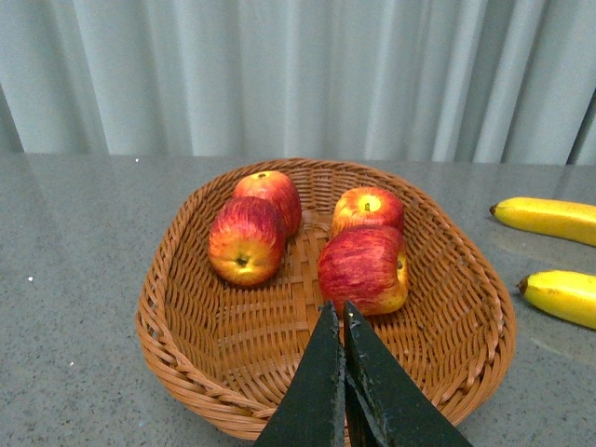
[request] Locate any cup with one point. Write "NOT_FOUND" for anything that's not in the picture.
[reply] NOT_FOUND
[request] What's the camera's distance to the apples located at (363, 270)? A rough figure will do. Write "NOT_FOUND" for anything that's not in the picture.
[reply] 0.25 m
